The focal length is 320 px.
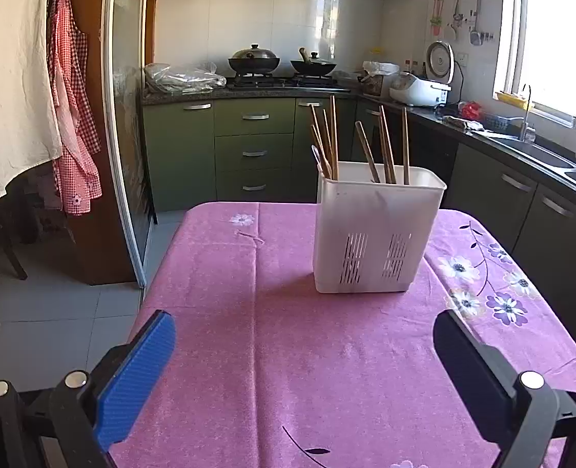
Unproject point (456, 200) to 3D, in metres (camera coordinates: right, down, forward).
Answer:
(0.686, -0.136, 1.150)

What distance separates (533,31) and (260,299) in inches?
76.65

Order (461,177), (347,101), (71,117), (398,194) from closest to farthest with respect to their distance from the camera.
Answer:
(398,194) → (71,117) → (461,177) → (347,101)

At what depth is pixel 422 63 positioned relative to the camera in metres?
1.782

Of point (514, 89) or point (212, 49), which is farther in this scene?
point (212, 49)

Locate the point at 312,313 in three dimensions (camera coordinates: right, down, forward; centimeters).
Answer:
(2.9, 9.6, 37.3)

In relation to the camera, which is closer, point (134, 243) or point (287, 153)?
point (134, 243)

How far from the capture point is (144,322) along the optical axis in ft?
1.122

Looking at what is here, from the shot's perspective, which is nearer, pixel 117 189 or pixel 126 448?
pixel 126 448

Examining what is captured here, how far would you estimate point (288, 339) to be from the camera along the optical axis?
13.34 inches

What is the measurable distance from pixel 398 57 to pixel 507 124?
1151 millimetres

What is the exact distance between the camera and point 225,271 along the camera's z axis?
1.426 feet

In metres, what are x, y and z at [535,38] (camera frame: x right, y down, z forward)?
(1.344, -1.071, 1.069)

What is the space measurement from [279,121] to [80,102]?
1.131 m

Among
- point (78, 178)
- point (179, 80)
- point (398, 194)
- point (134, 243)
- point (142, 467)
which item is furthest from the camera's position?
point (179, 80)

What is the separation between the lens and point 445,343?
97 mm

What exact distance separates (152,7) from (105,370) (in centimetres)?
228.5

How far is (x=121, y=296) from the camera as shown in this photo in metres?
1.342

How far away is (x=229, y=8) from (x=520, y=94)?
6.358ft

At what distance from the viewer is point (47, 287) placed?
4.302 feet

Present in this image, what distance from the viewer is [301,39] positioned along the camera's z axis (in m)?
1.993

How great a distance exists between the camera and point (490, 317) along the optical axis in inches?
14.11

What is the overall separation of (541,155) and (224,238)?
137.1cm
